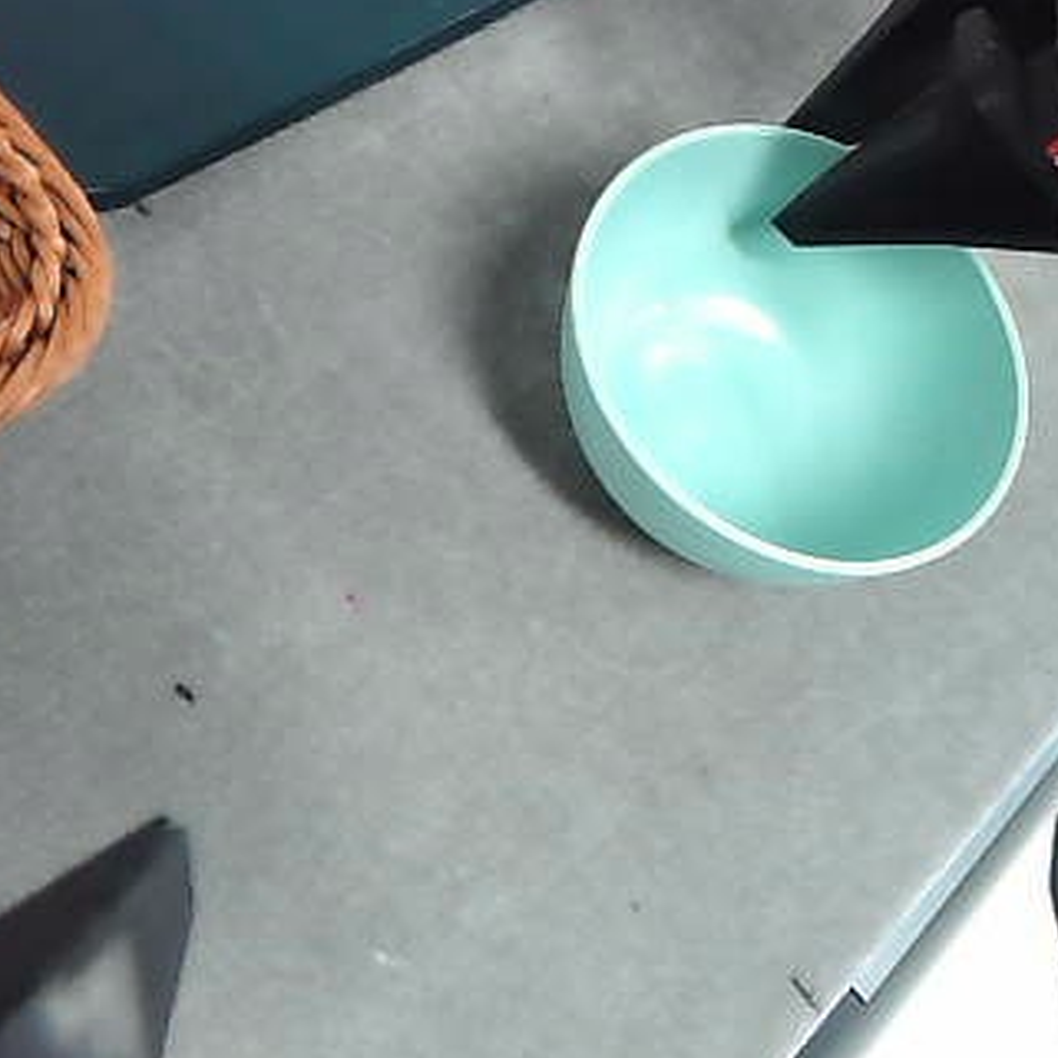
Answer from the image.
**Would you mind estimating how wide the teal bowl is? Roughly is fine.**
Approx. 12 centimetres.

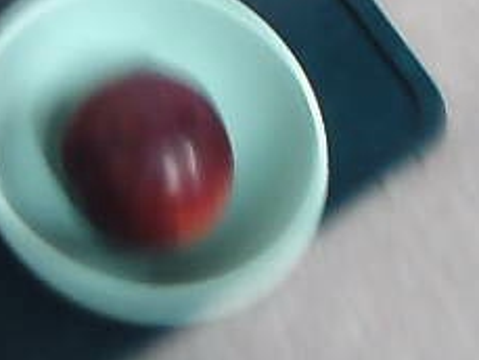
**Would you mind estimating how wide the plum is? Roughly is fine.**
Approx. 6 centimetres.

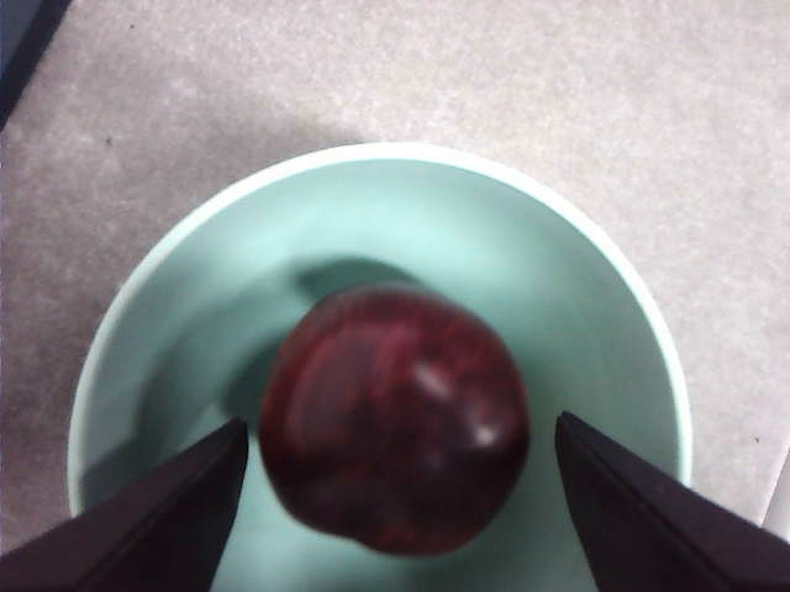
**Would you mind estimating how wide the dark maroon plum is? Roughly is fine.**
Approx. 6 centimetres.

